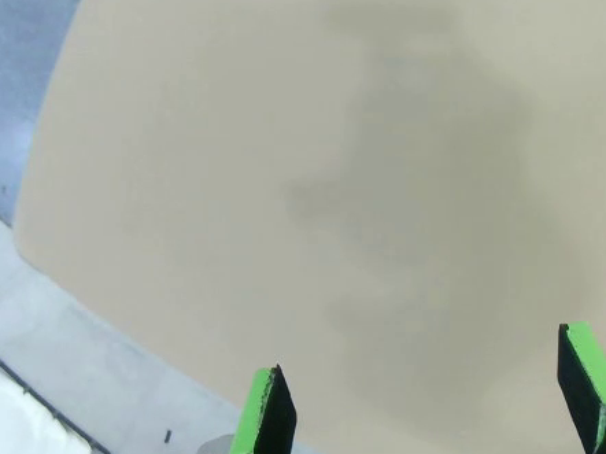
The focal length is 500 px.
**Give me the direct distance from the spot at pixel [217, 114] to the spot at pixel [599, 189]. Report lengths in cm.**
28.6 cm

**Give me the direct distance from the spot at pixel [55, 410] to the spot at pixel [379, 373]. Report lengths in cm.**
212.2 cm

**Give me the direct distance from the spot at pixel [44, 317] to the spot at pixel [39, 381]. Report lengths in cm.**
37.6 cm

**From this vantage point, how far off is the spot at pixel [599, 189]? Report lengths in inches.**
12.4 in

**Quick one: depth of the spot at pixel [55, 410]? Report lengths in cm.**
199.7 cm

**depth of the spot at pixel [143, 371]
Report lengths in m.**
1.766 m

